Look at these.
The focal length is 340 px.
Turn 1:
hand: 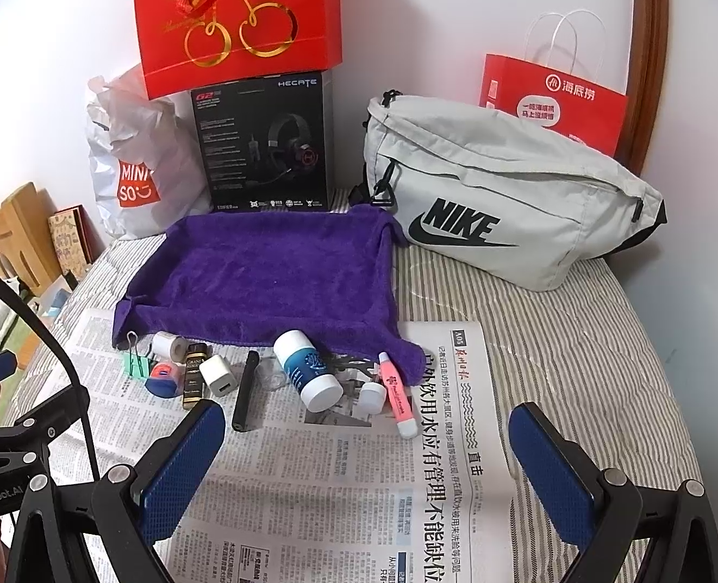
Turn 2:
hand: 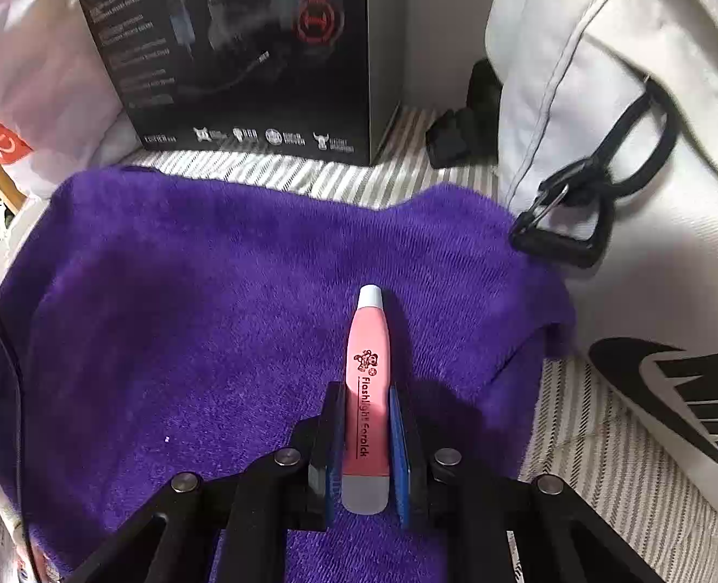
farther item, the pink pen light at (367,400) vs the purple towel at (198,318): purple towel
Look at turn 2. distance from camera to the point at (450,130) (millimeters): 197
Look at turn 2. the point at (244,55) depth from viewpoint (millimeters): 147
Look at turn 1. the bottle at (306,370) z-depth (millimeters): 281
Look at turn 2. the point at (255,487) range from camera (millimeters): 65
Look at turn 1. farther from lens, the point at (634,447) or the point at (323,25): point at (323,25)
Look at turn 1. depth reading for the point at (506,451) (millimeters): 246
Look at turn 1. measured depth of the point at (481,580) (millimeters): 168
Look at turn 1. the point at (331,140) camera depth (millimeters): 526
